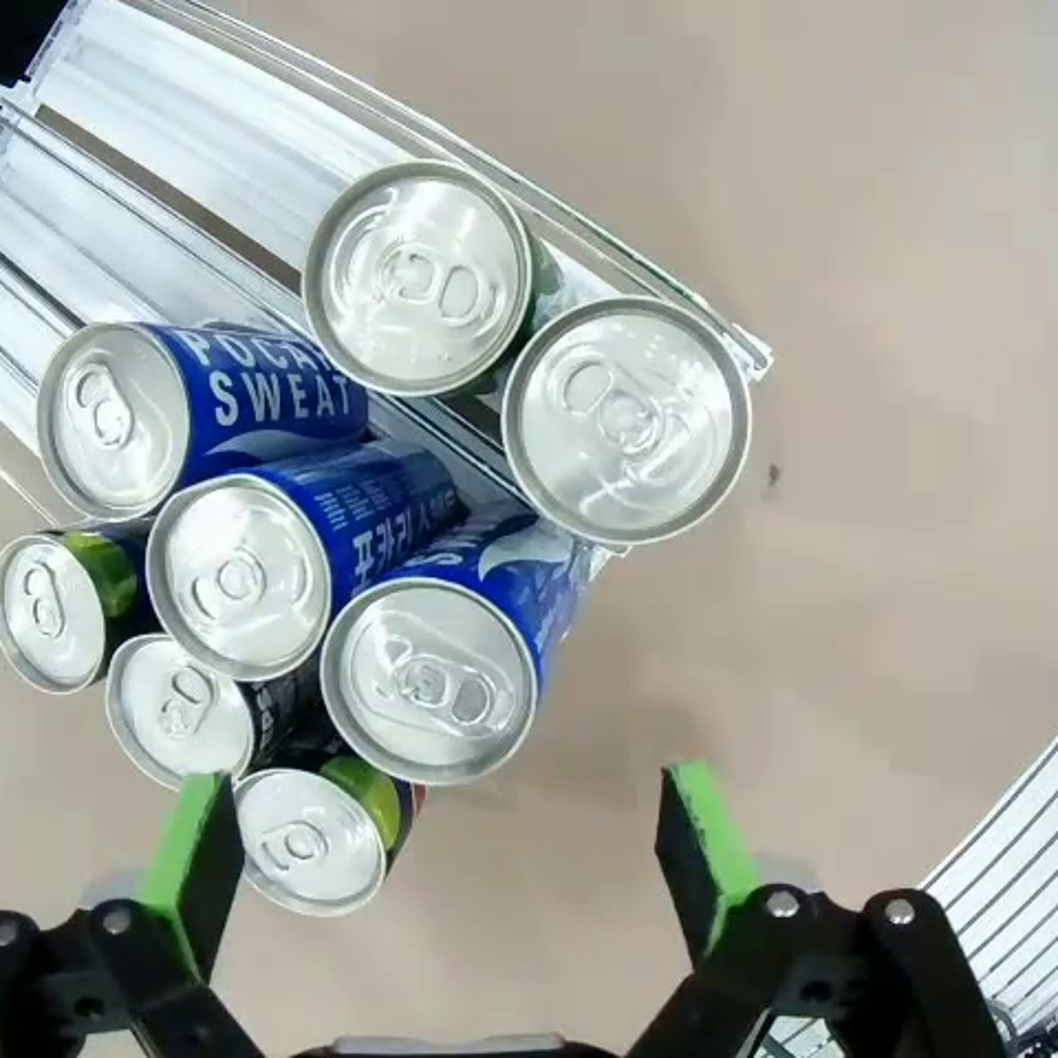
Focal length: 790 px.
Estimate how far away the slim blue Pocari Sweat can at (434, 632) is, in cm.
17.9
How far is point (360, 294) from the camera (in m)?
0.171
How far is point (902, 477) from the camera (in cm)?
27.6
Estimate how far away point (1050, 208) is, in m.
0.237
